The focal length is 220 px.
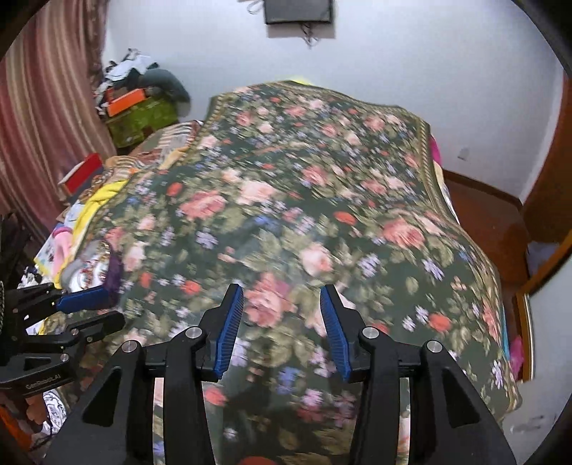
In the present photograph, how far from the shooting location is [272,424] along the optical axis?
0.378ft

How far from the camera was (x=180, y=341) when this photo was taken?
0.071m

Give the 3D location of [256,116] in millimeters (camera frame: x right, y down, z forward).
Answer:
(-67, -369, 605)

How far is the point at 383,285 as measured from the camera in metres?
0.179

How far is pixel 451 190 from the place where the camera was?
125.0 cm

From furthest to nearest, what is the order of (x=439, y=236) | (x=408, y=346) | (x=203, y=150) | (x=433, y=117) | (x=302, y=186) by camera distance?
(x=433, y=117) > (x=203, y=150) > (x=302, y=186) > (x=439, y=236) > (x=408, y=346)

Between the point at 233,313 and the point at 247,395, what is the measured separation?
112 mm

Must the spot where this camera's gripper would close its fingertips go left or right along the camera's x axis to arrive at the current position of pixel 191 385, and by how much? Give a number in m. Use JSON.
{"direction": "left", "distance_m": 0.028}

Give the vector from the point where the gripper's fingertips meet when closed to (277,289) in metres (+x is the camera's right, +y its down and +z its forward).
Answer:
(-0.003, 0.019, 0.097)

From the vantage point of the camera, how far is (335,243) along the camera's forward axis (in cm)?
24.0

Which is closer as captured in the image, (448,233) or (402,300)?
(402,300)

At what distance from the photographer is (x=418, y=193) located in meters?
0.460

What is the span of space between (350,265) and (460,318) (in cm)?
12.7

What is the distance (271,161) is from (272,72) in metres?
1.215

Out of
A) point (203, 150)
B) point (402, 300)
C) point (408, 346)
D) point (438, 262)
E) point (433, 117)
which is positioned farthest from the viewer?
point (433, 117)

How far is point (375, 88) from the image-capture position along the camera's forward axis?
3.506 feet

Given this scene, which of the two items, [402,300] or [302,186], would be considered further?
[302,186]

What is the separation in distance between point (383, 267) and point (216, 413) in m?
0.204

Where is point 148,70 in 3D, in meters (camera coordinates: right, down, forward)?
(-0.929, -1.183, 1.024)

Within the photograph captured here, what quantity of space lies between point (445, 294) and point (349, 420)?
14.5 centimetres

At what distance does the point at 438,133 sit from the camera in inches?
43.96

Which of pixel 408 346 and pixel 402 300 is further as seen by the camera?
pixel 402 300

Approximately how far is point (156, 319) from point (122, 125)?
66.94 inches

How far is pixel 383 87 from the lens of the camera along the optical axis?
3.411 ft

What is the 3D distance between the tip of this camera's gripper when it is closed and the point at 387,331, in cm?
9.1

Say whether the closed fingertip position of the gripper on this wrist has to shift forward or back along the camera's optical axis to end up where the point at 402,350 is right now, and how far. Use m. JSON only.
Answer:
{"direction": "back", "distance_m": 0.063}

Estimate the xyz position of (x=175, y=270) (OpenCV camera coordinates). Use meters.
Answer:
(-0.127, 0.042, 0.249)
